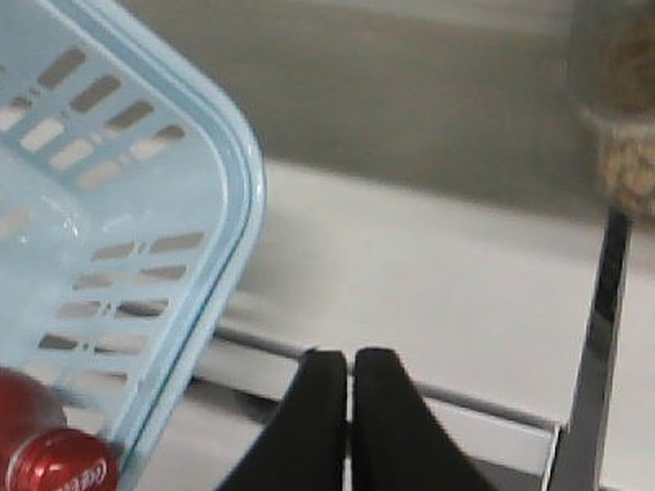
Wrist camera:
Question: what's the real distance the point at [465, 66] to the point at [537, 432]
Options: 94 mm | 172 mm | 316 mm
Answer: 316 mm

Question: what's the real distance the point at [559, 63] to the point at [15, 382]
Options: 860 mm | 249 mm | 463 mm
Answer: 463 mm

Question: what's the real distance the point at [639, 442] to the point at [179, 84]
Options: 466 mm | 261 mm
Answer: 261 mm

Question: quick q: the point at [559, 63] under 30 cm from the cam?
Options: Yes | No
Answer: No

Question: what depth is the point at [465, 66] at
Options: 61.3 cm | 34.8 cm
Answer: 61.3 cm

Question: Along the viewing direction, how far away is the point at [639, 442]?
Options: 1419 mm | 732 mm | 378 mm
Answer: 378 mm

